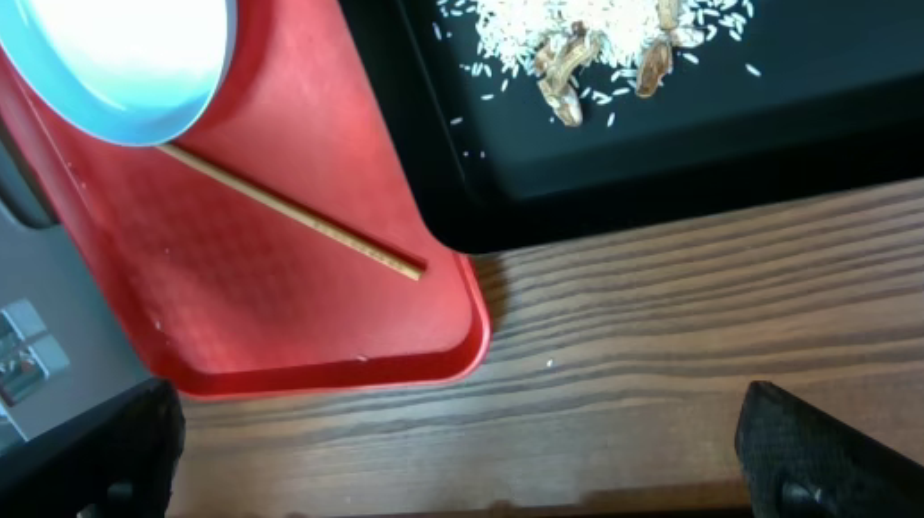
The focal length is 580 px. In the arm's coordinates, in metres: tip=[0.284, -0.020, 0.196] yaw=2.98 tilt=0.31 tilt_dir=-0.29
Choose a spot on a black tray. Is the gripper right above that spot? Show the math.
Black tray: at (890, 97)
Going straight down, the gripper lands at: (591, 113)
Offset right in the picture ~ 0.119 m
Offset up in the picture ~ 0.017 m
Picture right, in the arm's axes = (cos(yaw), sin(yaw)) = (cos(2.98), sin(2.98)) = (-0.987, 0.161)
Picture up, in the arm's axes = (-sin(yaw), cos(yaw)) = (-0.161, -0.987)
Move = offset right * picture right + offset up * picture up = 0.119 * (-0.987, 0.161) + 0.017 * (-0.161, -0.987) = (-0.120, 0.002) m
New position = tip + move = (0.284, -0.020) + (-0.120, 0.002) = (0.164, -0.018) m
Distance to move = sqrt((-0.120)**2 + 0.002**2) = 0.120 m
Lined up (within 0.02 m)? 0.120 >= 0.02, so no
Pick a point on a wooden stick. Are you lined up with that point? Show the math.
Wooden stick: at (184, 158)
Going straight down, the gripper lands at: (591, 113)
Offset right in the picture ~ -0.249 m
Offset up in the picture ~ -0.049 m
Picture right, in the arm's axes = (cos(yaw), sin(yaw)) = (cos(2.98), sin(2.98)) = (-0.987, 0.161)
Picture up, in the arm's axes = (-sin(yaw), cos(yaw)) = (-0.161, -0.987)
Move = offset right * picture right + offset up * picture up = -0.249 * (-0.987, 0.161) + (-0.049) * (-0.161, -0.987) = (0.254, 0.008) m
New position = tip + move = (0.284, -0.020) + (0.254, 0.008) = (0.538, -0.012) m
Distance to move = sqrt(0.254**2 + 0.008**2) = 0.254 m
Lined up (within 0.02 m)? 0.254 >= 0.02, so no
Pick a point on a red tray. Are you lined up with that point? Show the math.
Red tray: at (263, 313)
Going straight down, the gripper lands at: (591, 113)
Offset right in the picture ~ -0.211 m
Offset up in the picture ~ -0.161 m
Picture right, in the arm's axes = (cos(yaw), sin(yaw)) = (cos(2.98), sin(2.98)) = (-0.987, 0.161)
Picture up, in the arm's axes = (-sin(yaw), cos(yaw)) = (-0.161, -0.987)
Move = offset right * picture right + offset up * picture up = -0.211 * (-0.987, 0.161) + (-0.161) * (-0.161, -0.987) = (0.234, 0.125) m
New position = tip + move = (0.284, -0.020) + (0.234, 0.125) = (0.518, 0.105) m
Distance to move = sqrt(0.234**2 + 0.125**2) = 0.265 m
Lined up (within 0.02 m)? 0.265 >= 0.02, so no
